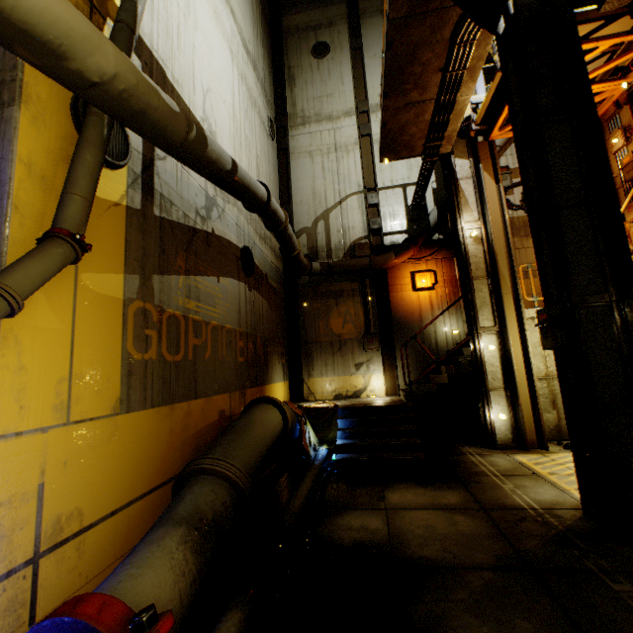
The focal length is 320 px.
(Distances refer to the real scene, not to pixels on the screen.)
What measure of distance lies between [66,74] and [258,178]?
835cm

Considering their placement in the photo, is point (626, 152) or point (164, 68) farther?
point (626, 152)

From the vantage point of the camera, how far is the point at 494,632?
273cm

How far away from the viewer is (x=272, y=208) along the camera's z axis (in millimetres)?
6895

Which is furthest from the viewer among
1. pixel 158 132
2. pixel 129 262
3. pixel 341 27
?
pixel 341 27

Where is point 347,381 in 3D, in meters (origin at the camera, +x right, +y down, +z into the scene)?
(1.13, 2.34, 11.45)

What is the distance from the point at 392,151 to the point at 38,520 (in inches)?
392

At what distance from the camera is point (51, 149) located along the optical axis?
125 inches

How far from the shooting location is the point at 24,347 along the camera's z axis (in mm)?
2756

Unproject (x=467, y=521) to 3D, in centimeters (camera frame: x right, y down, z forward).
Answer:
(219, 298, 460)

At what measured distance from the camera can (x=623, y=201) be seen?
10.3m

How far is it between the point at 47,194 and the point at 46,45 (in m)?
1.51

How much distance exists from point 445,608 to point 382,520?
5.95 feet

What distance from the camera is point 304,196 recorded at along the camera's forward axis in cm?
1280

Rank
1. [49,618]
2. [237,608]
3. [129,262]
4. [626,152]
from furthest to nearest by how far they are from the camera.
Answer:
[626,152], [129,262], [237,608], [49,618]

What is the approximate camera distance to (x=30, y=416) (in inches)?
108

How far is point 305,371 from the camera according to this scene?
11742 millimetres

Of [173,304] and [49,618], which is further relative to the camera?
[173,304]

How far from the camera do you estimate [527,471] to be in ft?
21.0

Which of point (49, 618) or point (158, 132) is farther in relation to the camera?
point (158, 132)

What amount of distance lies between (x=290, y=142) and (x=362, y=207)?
428cm

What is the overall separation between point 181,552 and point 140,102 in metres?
3.99

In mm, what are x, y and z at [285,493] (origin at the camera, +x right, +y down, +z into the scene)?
(-604, 3423, 6137)
